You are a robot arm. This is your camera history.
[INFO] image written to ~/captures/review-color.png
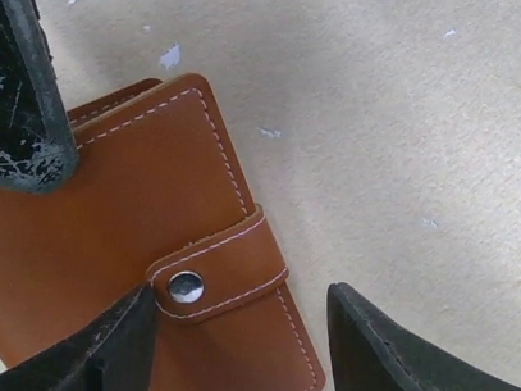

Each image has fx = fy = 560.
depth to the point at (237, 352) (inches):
6.0
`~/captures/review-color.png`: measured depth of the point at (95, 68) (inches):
6.6
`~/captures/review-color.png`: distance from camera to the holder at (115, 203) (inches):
5.3
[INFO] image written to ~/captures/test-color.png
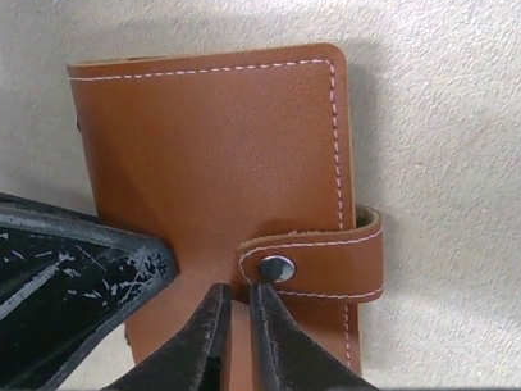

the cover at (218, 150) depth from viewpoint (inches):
5.4
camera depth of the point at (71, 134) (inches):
6.9
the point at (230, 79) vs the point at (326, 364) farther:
point at (230, 79)
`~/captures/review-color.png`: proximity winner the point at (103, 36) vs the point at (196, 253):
point at (196, 253)
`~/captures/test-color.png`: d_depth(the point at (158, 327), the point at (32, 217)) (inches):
1.9
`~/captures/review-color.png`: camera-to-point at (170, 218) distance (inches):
5.5
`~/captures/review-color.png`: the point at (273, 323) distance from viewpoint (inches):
6.0
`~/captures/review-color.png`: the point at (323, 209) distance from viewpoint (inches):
6.6
